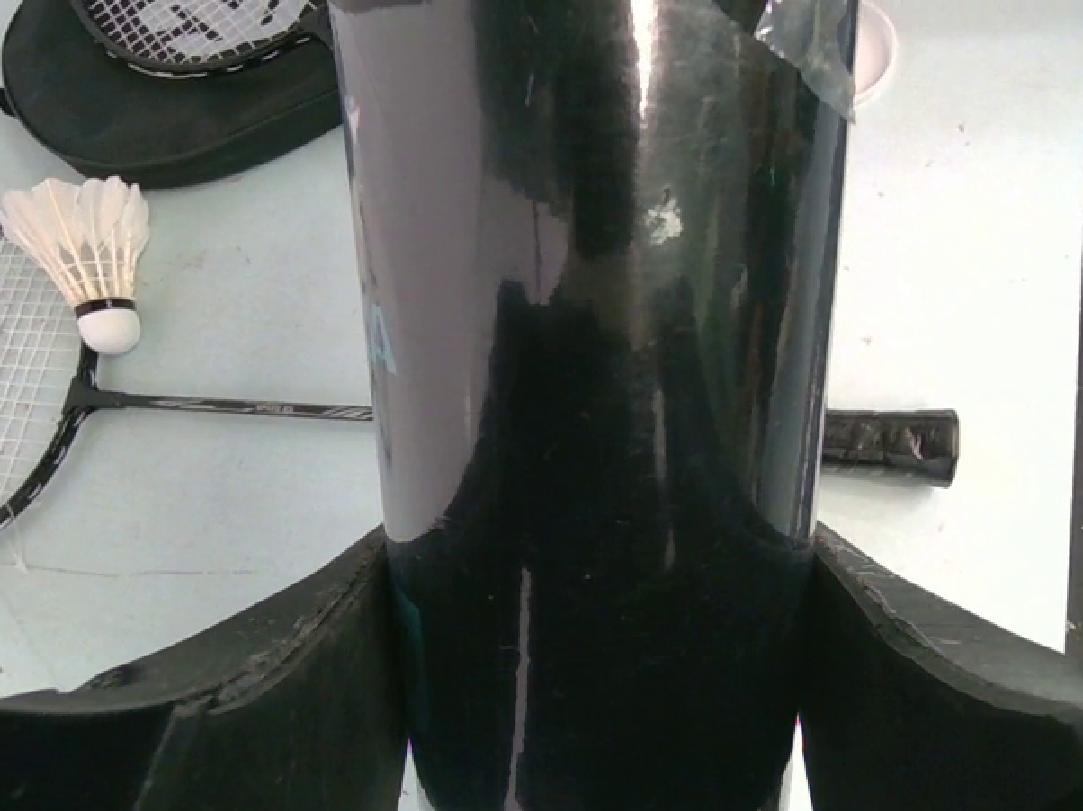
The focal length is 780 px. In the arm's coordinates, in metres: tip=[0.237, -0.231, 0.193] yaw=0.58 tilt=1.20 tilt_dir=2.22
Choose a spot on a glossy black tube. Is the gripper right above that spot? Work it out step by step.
Glossy black tube: at (598, 151)
Where the gripper would land: (607, 526)
Error right in the image ≈ 0.014 m
Error up in the image ≈ 0.020 m
Image right, in the arm's axes = (cos(yaw), sin(yaw)) = (cos(0.58), sin(0.58)) = (0.836, 0.548)
Image up, in the arm's axes = (-sin(yaw), cos(yaw)) = (-0.548, 0.836)
Move = error right × image right + error up × image up = 0.014 × (0.836, 0.548) + 0.020 × (-0.548, 0.836) = (0.001, 0.024) m
New position = tip + move = (0.237, -0.231) + (0.001, 0.024) = (0.238, -0.207) m
Length of the move = √(0.001² + 0.024²) = 0.024 m
Lined up (within 0.02 m)? 0.024 ≥ 0.02, so no
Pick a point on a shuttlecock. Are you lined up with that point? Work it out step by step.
Shuttlecock: at (80, 229)
Where the gripper would land: (607, 526)
Error right in the image ≈ -0.285 m
Error up in the image ≈ 0.182 m
Image right, in the arm's axes = (cos(yaw), sin(yaw)) = (cos(0.58), sin(0.58)) = (0.836, 0.548)
Image up, in the arm's axes = (-sin(yaw), cos(yaw)) = (-0.548, 0.836)
Move = error right × image right + error up × image up = -0.285 × (0.836, 0.548) + 0.182 × (-0.548, 0.836) = (-0.338, -0.004) m
New position = tip + move = (0.237, -0.231) + (-0.338, -0.004) = (-0.101, -0.235) m
Length of the move = √((-0.338)² + (-0.004)²) = 0.338 m
Lined up (within 0.02 m)? 0.338 ≥ 0.02, so no
